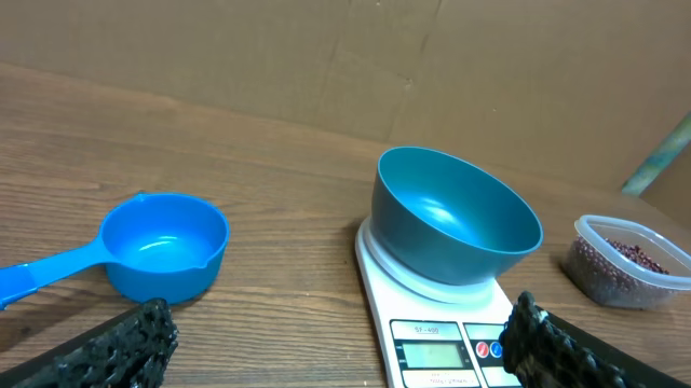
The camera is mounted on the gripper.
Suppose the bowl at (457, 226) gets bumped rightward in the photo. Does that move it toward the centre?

no

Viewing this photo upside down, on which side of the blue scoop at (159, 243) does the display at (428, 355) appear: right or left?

left

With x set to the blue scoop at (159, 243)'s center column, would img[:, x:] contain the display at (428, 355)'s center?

yes

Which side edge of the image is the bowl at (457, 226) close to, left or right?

right

